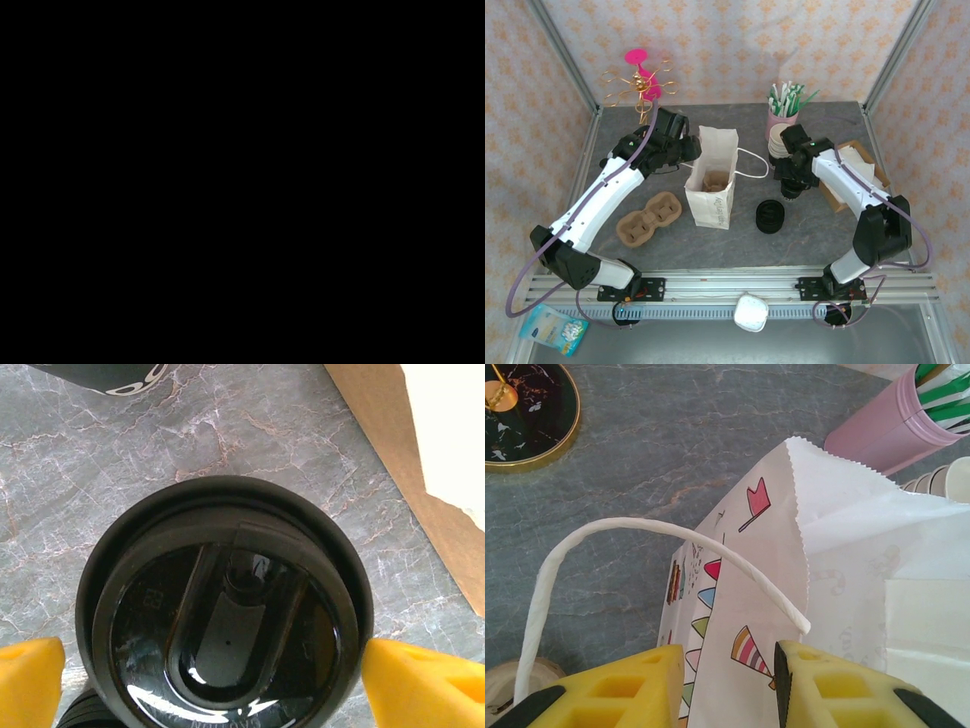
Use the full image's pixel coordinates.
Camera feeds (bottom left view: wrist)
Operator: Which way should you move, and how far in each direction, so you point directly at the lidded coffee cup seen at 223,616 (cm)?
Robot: In its own frame, the gripper should go toward the lidded coffee cup seen at 223,616 by 0.2 cm to the right and 0.9 cm up.
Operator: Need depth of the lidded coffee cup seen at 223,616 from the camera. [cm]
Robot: The lidded coffee cup seen at 223,616 has a depth from the camera of 9.5 cm.
